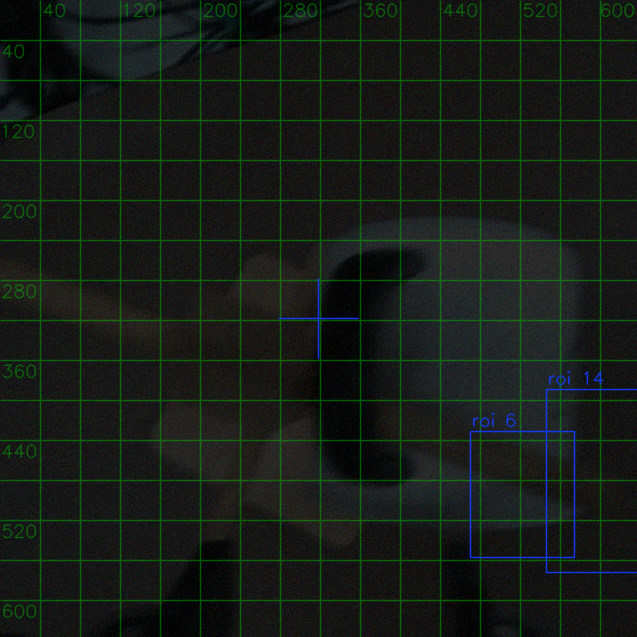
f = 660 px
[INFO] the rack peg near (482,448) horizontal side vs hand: Right
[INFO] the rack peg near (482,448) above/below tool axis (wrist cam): 4.0 cm up
